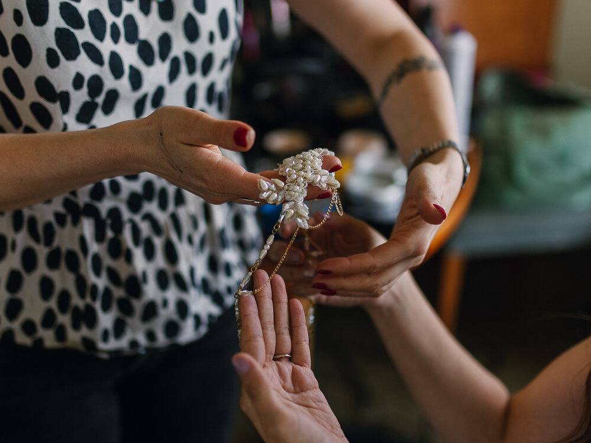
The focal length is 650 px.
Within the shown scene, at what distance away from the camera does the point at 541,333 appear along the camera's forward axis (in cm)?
245

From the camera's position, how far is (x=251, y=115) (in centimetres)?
202

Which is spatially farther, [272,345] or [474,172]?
[474,172]

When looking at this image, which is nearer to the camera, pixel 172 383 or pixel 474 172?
pixel 172 383

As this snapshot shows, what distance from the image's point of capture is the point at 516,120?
6.48 feet

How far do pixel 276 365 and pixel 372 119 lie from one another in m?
1.38

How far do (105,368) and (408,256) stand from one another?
1.54 feet

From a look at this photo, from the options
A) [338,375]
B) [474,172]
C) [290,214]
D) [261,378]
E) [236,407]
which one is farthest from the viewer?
[338,375]

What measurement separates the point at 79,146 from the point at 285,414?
0.36 meters

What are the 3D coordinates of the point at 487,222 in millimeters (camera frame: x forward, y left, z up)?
(2030, -600, -2)

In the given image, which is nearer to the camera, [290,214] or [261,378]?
[261,378]

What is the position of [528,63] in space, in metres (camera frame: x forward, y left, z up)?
(2.60, -0.93, 0.63)

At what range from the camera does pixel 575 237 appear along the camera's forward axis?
208 centimetres

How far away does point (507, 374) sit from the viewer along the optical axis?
2.26 meters

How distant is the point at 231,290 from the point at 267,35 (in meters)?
1.24

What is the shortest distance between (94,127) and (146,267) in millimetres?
209

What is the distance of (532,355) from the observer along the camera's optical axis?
7.69ft

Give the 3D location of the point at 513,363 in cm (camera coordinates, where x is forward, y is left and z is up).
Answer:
(231, -78, -51)

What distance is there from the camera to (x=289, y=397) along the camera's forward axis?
0.72m

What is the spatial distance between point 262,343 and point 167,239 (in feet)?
1.00

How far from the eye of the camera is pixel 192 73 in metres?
0.91

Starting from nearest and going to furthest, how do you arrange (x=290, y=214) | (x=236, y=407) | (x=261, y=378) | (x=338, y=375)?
(x=261, y=378) < (x=290, y=214) < (x=236, y=407) < (x=338, y=375)

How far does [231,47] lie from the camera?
95cm
